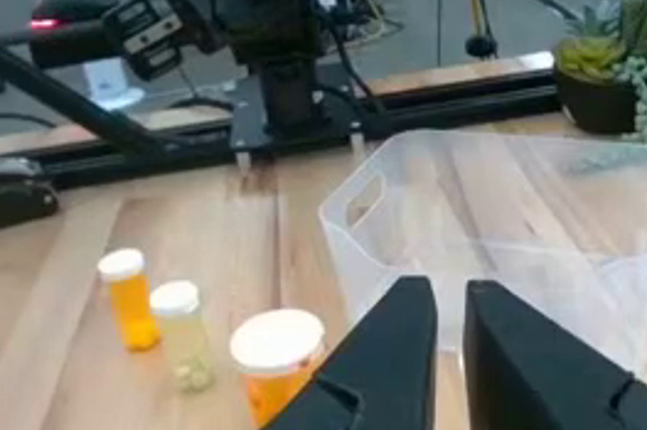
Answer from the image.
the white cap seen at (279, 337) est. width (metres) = 0.04
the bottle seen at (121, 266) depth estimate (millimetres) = 479
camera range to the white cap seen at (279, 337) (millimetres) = 380
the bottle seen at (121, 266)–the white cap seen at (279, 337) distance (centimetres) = 15
